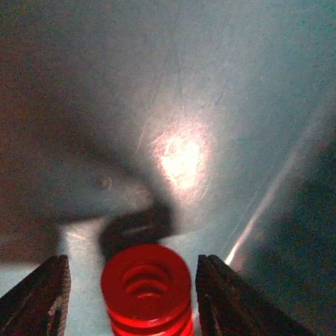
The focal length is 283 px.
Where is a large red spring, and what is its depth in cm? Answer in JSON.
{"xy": [147, 289], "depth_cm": 9.0}
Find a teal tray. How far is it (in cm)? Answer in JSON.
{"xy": [197, 79], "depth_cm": 8.2}
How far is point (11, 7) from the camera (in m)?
0.07
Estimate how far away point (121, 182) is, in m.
0.09
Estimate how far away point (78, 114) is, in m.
0.08
